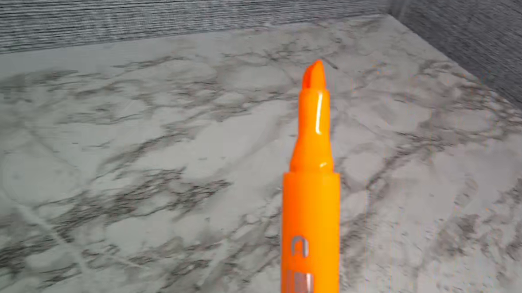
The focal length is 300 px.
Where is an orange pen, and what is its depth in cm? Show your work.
Pixel: (311, 246)
Opposite edges: (281, 246), (339, 247)
Size in the image = √((339 - 281)² + (247 - 246)²) = 58 px
Physical size ≈ 1.5 cm
Depth = focal length · physical size / size in the image = 300 · 1.5 / 58 = 7.8 cm
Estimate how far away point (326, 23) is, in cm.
64.6
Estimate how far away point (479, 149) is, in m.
0.459
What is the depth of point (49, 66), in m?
0.402
